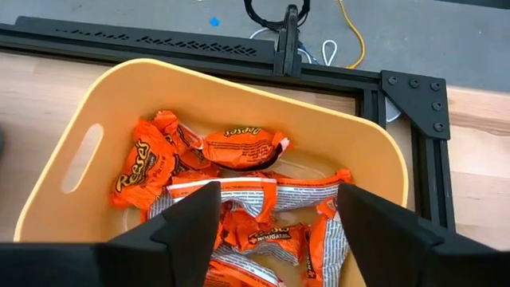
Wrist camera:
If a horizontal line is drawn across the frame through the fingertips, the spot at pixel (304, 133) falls above it.
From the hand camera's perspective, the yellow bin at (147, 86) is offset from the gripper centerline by 3.0 cm up.
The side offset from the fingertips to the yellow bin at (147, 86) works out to 8.9 cm to the left.
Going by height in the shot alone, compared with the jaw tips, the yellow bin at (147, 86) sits higher.
